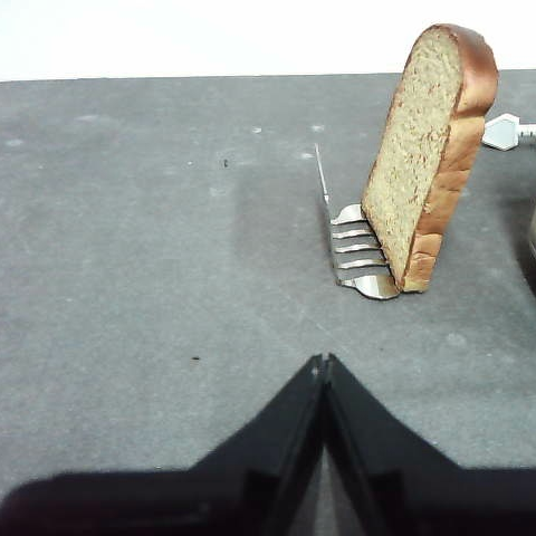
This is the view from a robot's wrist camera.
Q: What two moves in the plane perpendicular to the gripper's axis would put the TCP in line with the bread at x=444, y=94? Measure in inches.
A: Right: 2.5 in, up: 2.5 in
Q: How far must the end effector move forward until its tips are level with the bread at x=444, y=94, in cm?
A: ~17.1 cm
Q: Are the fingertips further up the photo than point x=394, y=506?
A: Yes
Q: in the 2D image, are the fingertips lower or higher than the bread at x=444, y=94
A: Lower
